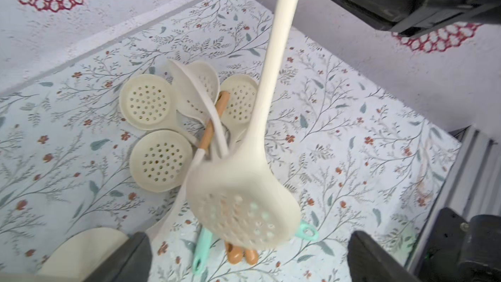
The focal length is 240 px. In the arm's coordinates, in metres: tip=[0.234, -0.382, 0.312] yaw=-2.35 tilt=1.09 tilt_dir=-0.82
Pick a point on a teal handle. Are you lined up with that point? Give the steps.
Teal handle: pixel (202, 250)
Spot straight below the gripper: (238, 278)
Offset right in the image ≈ -0.055 m
Offset up in the image ≈ 0.033 m
Image right, in the arm's axes = (cos(yaw), sin(yaw)) = (cos(-2.35), sin(-2.35)) = (-0.703, -0.711)
Image up, in the arm's axes = (-sin(yaw), cos(yaw)) = (0.711, -0.703)
Move = offset right * image right + offset up * image up = -0.055 * (-0.703, -0.711) + 0.033 * (0.711, -0.703) = (0.062, 0.016) m
Goal = tip + move = (0.234, -0.382) + (0.062, 0.016) = (0.296, -0.366) m
Distance to move = sqrt(0.062^2 + 0.016^2) = 0.064 m
Lined up (within 0.02 m)? 0.064 >= 0.02, so no
